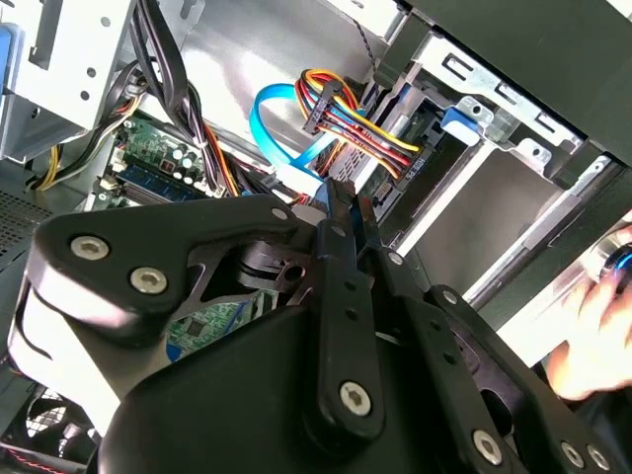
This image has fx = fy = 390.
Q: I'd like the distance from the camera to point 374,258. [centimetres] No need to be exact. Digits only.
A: 12
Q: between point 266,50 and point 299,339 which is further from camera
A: point 266,50
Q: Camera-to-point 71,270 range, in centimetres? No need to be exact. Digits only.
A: 6
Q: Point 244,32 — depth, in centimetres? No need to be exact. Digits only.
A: 29
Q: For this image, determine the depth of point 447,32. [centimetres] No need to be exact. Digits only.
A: 14
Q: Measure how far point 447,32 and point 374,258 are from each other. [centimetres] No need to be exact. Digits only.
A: 8
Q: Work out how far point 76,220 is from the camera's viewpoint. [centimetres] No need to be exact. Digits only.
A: 7
